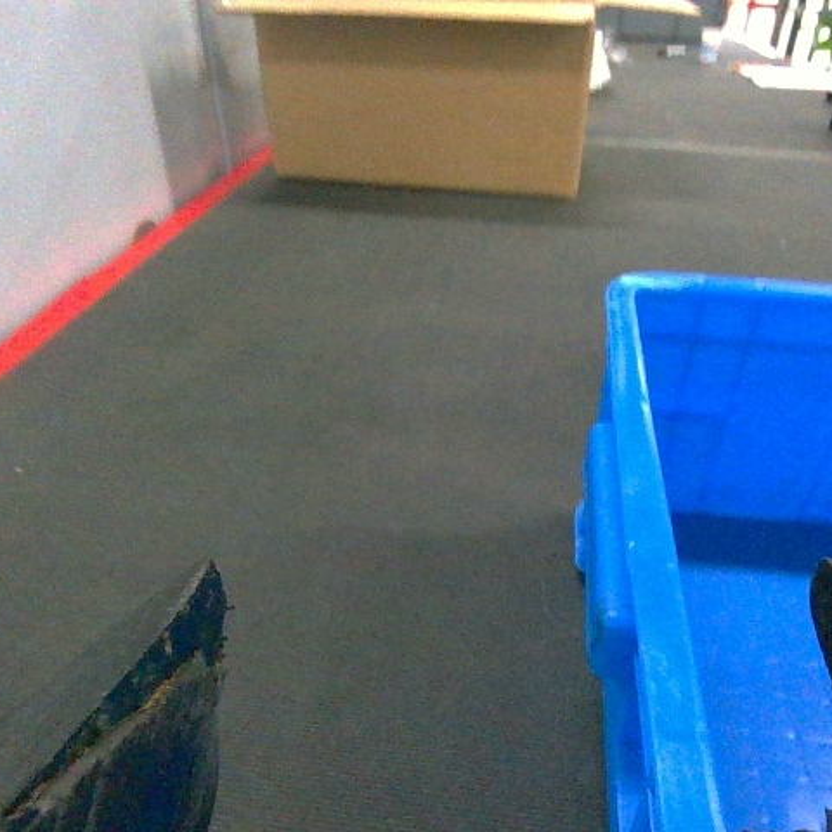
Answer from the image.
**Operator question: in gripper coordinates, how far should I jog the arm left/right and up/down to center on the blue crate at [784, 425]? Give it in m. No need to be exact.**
0.18 m right, 0.13 m down

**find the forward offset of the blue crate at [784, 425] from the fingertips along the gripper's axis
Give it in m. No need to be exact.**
0.28 m

